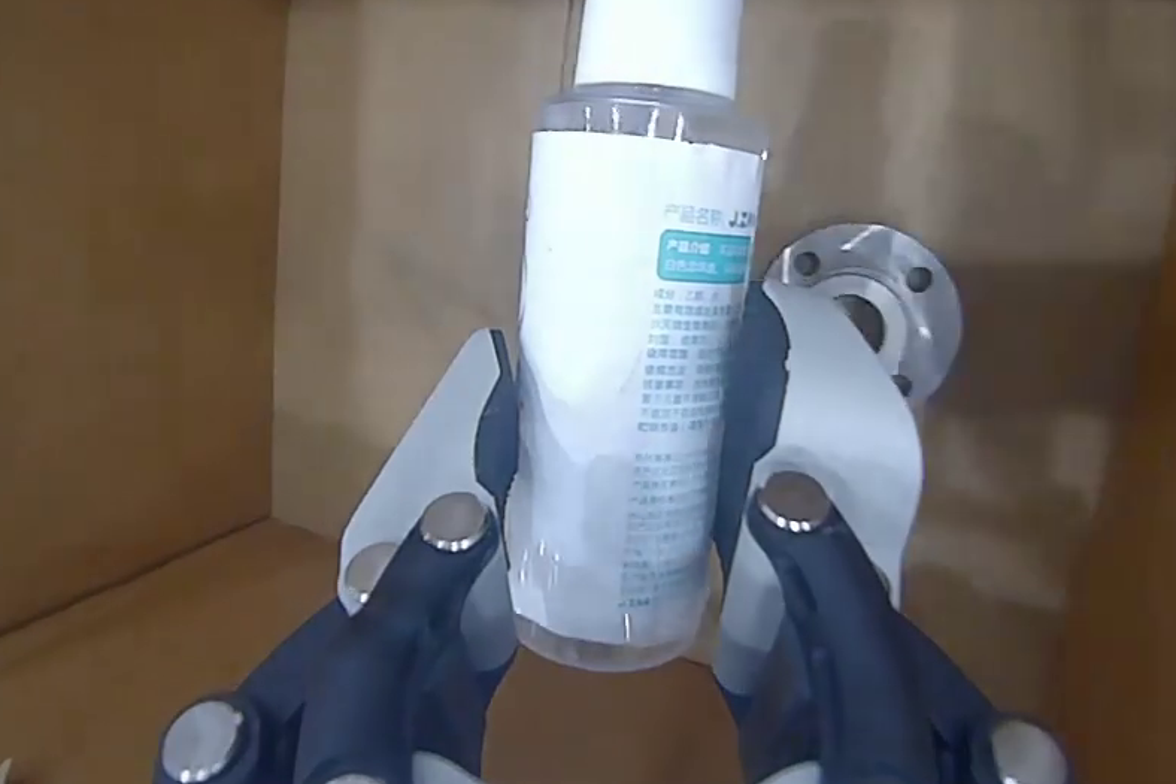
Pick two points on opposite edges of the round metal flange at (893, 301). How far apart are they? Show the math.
True span ~ 5.1 cm
Opposite edges: (817, 230), (954, 357)
Span in the image = sqrt((954 - 817)**2 + (357 - 230)**2) = 187 px
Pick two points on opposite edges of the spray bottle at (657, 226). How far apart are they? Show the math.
True span ~ 3.4 cm
Opposite edges: (529, 212), (753, 238)
Span in the image = sqrt((753 - 529)**2 + (238 - 212)**2) = 226 px
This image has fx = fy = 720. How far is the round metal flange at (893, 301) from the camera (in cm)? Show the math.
Depth = focal length * true span / span in the image = 720 * 5.1 / 187 = 19.6 cm
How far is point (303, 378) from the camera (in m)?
0.283
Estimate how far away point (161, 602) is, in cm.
23.0
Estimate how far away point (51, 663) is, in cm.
19.3
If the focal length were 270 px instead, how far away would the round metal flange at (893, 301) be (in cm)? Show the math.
Depth = focal length * true span / span in the image = 270 * 5.1 / 187 = 7.4 cm
